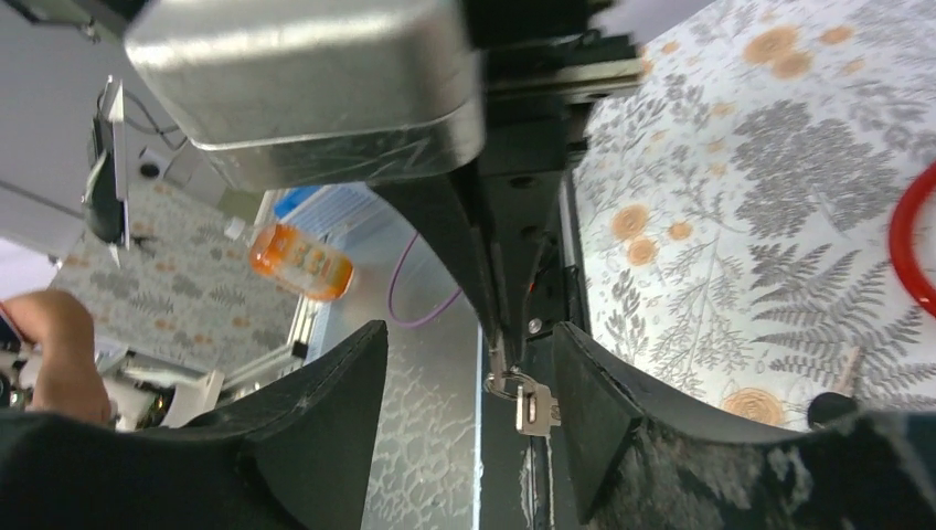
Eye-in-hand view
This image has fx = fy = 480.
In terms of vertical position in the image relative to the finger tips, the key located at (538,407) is further down.
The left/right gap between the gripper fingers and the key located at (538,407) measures 25mm right.
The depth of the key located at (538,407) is 177mm.
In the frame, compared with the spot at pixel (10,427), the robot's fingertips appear higher.
